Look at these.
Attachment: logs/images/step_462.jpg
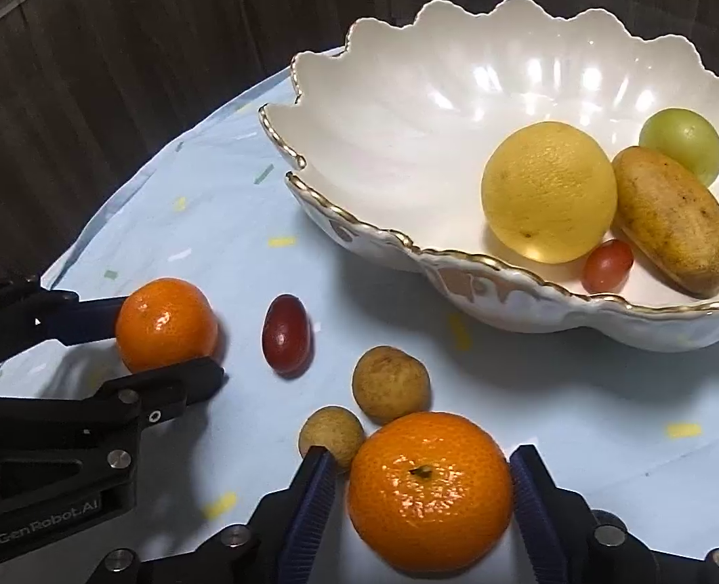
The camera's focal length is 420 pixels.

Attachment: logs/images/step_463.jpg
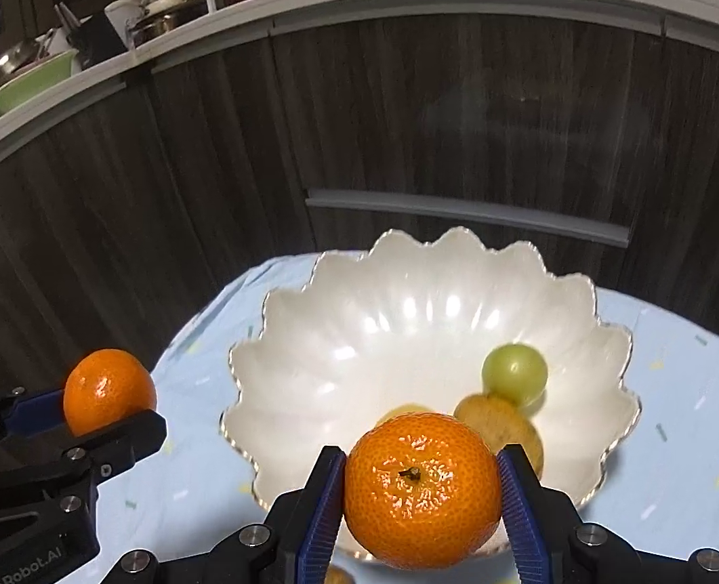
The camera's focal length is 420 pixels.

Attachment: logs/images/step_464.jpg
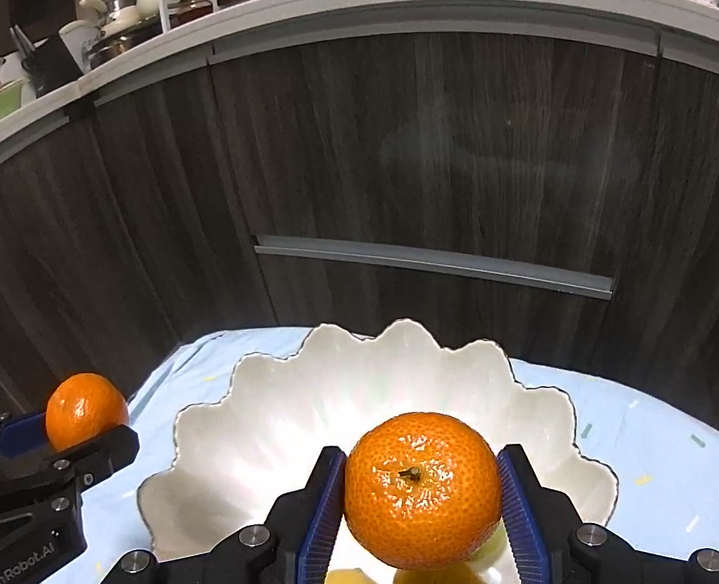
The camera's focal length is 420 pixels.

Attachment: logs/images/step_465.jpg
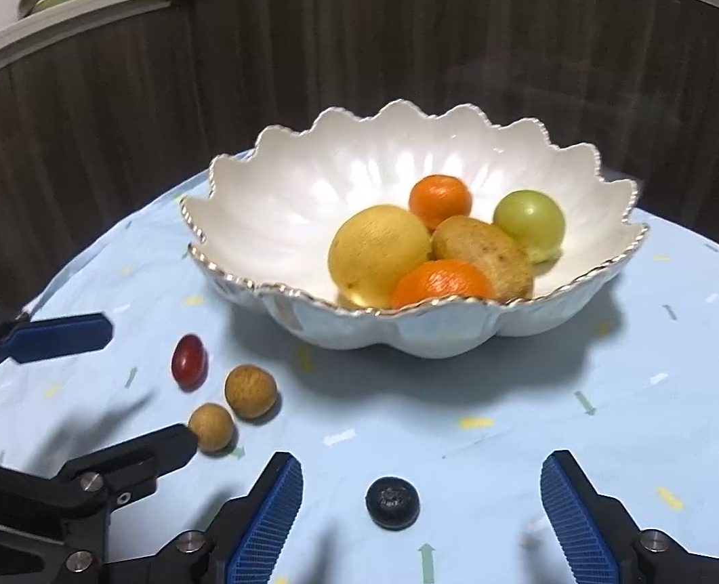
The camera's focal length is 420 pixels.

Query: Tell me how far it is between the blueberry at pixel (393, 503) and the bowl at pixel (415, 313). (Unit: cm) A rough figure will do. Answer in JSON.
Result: {"answer_cm": 7}
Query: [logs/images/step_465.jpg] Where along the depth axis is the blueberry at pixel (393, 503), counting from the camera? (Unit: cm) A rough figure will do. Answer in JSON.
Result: {"answer_cm": 14}
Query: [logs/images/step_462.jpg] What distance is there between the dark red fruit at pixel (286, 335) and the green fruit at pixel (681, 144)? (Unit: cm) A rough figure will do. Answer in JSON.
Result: {"answer_cm": 20}
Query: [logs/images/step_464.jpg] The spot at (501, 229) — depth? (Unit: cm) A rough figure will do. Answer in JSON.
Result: {"answer_cm": 53}
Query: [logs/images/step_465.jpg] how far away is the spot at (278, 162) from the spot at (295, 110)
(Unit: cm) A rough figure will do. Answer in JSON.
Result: {"answer_cm": 54}
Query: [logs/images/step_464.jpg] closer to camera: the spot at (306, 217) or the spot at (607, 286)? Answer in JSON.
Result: {"answer": "spot at (607, 286)"}
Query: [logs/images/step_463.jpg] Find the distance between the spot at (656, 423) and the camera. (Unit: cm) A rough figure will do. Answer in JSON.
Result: {"answer_cm": 25}
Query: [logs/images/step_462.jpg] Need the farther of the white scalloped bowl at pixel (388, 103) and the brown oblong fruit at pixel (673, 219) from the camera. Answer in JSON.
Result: {"answer": "white scalloped bowl"}
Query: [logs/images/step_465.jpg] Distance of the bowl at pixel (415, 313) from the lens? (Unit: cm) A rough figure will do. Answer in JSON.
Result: {"answer_cm": 15}
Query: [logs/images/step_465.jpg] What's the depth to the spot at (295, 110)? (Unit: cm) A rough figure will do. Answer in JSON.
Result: {"answer_cm": 79}
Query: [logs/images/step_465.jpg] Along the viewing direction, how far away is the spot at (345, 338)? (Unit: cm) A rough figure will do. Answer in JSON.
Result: {"answer_cm": 18}
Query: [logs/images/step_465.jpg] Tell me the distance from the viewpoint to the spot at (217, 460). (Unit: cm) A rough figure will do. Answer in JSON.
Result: {"answer_cm": 18}
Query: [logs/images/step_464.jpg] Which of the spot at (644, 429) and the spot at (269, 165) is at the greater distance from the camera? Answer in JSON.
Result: {"answer": "spot at (269, 165)"}
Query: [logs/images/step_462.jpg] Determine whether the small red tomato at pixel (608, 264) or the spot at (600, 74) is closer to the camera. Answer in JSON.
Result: {"answer": "small red tomato at pixel (608, 264)"}
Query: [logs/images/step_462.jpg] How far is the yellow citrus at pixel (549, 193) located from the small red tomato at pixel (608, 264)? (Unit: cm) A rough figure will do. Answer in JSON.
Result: {"answer_cm": 4}
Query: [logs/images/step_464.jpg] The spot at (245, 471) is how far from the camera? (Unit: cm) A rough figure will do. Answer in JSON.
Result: {"answer_cm": 27}
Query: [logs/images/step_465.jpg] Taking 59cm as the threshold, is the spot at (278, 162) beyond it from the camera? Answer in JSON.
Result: {"answer": false}
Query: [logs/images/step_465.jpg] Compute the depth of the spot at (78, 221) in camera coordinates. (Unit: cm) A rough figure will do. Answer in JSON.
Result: {"answer_cm": 74}
